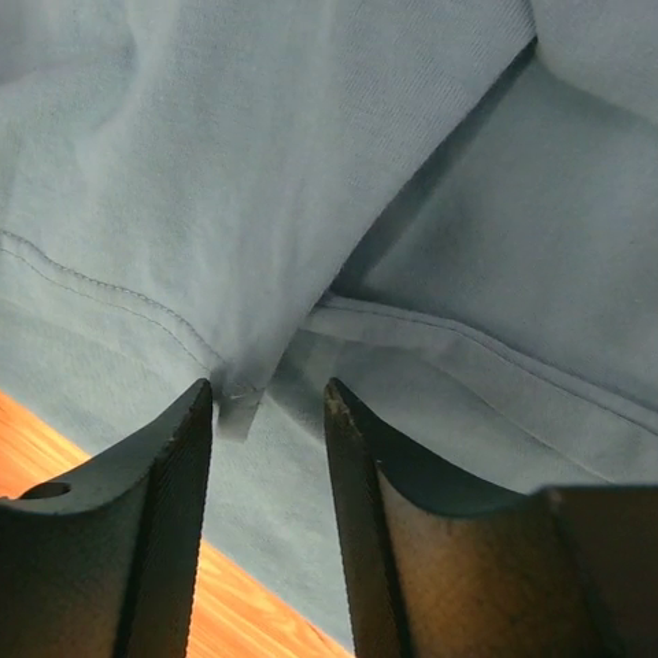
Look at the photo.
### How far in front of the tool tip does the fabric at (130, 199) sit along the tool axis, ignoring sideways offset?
Along the tool axis, the fabric at (130, 199) sits beyond the tool tip by 0.047 m.

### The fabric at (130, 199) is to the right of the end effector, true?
no

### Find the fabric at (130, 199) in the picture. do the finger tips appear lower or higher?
The finger tips are lower in the picture.

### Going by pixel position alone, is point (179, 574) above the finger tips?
No.

